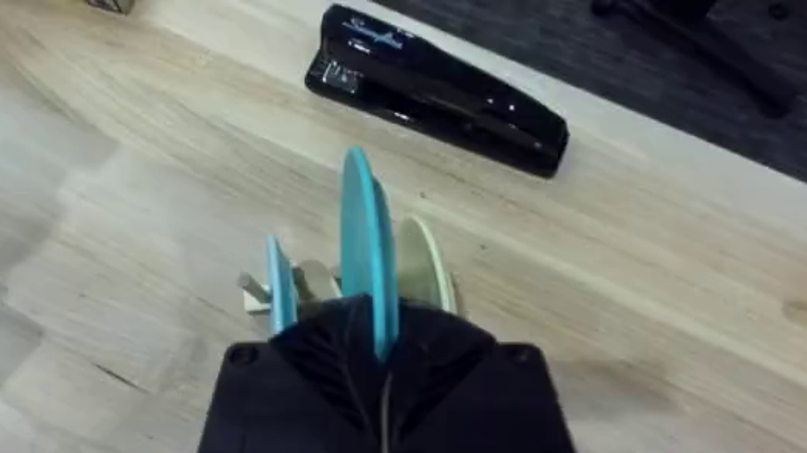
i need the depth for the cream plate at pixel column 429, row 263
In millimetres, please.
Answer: Close to 262 millimetres.
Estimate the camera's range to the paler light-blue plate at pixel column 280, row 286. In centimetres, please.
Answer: I'd estimate 25.1 centimetres.
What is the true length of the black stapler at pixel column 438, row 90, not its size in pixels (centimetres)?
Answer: It comes to about 16.9 centimetres.
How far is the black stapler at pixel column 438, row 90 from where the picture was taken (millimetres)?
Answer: I'd estimate 357 millimetres.
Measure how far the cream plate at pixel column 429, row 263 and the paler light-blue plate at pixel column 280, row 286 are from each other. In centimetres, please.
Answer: My estimate is 6.8 centimetres.
